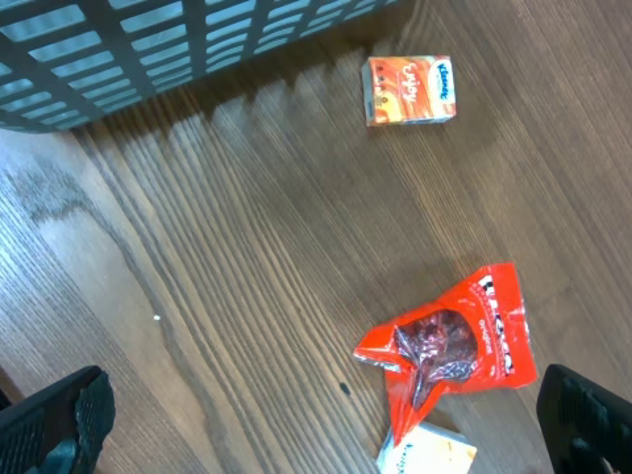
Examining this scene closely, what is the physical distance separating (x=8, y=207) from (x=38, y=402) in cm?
30.6

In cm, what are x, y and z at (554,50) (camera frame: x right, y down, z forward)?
(23.3, -18.1, 40.8)

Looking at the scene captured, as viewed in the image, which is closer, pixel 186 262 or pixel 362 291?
pixel 186 262

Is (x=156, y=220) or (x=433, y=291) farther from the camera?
(x=433, y=291)

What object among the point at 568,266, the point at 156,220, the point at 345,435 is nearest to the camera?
the point at 156,220

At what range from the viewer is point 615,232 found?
423 millimetres

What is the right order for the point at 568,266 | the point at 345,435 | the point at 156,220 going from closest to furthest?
the point at 156,220, the point at 345,435, the point at 568,266

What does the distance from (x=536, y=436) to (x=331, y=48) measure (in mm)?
410

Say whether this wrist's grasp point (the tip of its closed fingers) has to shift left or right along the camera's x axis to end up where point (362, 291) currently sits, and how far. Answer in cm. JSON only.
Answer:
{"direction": "right", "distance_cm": 4.0}

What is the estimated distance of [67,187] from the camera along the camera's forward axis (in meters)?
0.326

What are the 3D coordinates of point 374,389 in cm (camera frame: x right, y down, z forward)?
(5.2, 13.4, 37.3)

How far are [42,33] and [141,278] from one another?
0.216 m

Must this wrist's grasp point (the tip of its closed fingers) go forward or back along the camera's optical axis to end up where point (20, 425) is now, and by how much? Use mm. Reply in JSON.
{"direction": "back", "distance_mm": 25}

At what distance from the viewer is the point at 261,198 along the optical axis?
0.354 m

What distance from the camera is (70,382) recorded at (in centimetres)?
8.4

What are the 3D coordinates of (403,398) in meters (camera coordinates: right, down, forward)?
(0.070, 0.129, 0.339)

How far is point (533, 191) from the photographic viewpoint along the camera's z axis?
15.90 inches

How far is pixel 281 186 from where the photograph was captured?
1.172 ft

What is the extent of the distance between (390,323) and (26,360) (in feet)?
0.916

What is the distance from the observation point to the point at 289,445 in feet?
1.179

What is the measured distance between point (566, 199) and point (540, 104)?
0.314 feet

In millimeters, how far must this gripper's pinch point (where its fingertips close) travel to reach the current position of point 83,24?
155

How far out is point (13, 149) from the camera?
1.047 feet

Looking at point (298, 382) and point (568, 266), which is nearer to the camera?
point (298, 382)

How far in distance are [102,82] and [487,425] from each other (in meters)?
0.413

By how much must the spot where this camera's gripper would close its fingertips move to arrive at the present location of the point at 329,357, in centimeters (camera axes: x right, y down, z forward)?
(1.1, 6.9, 27.1)

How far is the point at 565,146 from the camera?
0.411 metres
